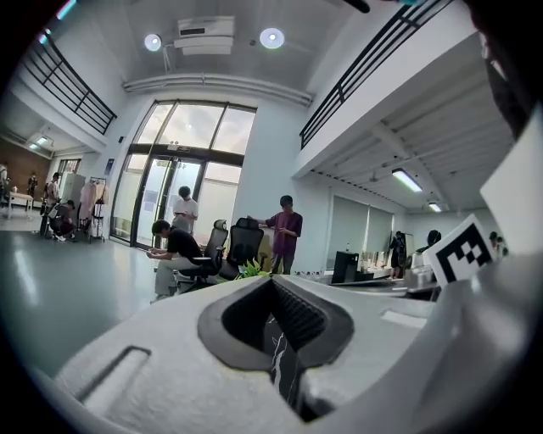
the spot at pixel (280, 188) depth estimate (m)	2.94
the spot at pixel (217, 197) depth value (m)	2.89
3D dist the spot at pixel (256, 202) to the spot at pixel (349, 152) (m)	2.09
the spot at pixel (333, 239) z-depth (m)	3.21
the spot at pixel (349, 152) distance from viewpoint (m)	1.93
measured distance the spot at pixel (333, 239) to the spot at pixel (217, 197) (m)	3.15
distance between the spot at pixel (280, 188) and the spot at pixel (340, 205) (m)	1.80
